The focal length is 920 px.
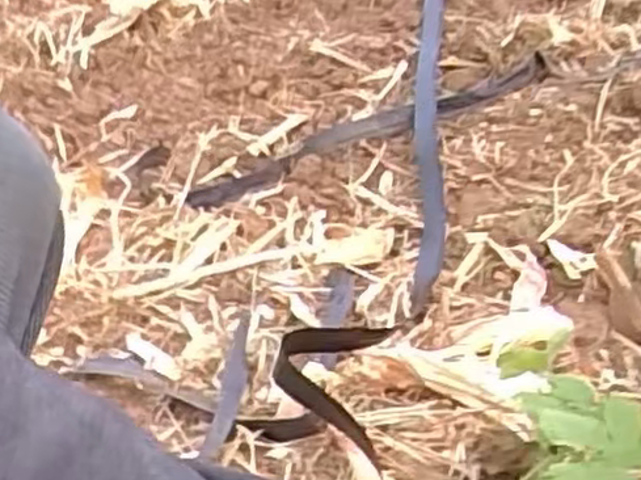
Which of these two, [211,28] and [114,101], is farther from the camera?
[211,28]

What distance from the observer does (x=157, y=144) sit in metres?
1.373

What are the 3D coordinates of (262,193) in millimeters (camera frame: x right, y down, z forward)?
(-75, -60, 1208)

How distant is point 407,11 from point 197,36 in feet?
1.243

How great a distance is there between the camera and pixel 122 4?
170.7 centimetres

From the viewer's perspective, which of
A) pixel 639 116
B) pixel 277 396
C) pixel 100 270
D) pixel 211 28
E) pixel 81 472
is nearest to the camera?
pixel 81 472

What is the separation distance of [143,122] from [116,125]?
4.1cm

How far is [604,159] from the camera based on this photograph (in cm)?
121.4

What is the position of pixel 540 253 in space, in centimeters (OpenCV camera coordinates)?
(24.8, 1.6, 104.2)

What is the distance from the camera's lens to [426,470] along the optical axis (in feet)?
2.422

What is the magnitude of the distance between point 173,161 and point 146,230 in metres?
0.278

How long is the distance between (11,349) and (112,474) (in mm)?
53

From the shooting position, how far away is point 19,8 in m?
1.780

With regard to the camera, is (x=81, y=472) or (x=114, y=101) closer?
(x=81, y=472)

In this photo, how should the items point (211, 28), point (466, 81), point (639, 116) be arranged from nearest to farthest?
point (639, 116), point (466, 81), point (211, 28)

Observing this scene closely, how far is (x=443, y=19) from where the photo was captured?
1.596m

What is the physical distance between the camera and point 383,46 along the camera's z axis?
154.3 centimetres

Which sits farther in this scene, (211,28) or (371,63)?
(211,28)

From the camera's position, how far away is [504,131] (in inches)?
49.56

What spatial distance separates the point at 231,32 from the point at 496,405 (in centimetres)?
100.6

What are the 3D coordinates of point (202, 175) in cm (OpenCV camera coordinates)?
(-16.4, -9.0, 129.2)

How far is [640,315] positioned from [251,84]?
0.764 m

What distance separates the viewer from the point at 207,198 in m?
1.185
